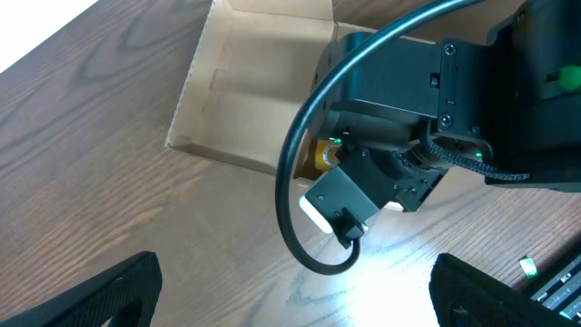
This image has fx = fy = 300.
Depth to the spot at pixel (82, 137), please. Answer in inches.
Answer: roughly 17.8 in
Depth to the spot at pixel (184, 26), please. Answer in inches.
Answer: roughly 18.4 in
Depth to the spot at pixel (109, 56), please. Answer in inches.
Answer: roughly 18.5 in
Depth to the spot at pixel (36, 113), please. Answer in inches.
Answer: roughly 18.3 in
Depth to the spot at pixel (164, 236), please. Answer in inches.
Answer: roughly 16.6 in
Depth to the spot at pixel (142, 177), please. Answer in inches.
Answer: roughly 17.2 in
